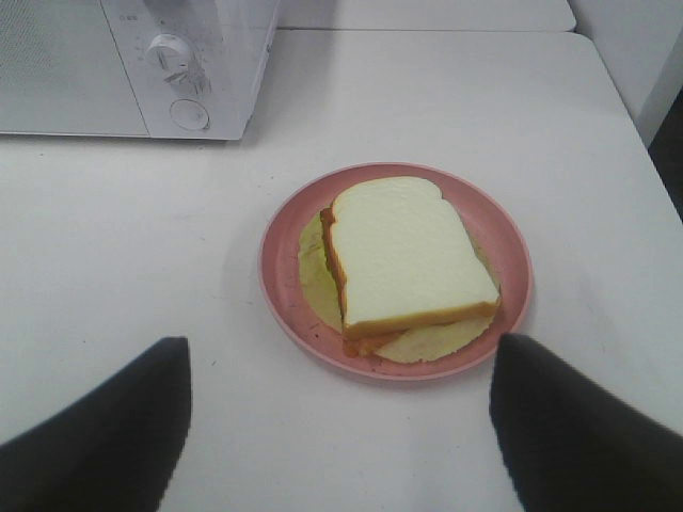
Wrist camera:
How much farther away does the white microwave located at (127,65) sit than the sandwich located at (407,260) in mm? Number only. 87
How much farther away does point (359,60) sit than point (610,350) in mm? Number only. 255
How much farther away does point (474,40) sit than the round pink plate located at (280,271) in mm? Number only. 246
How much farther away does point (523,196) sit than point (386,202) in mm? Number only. 73
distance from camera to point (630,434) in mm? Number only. 78
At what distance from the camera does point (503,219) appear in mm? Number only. 438
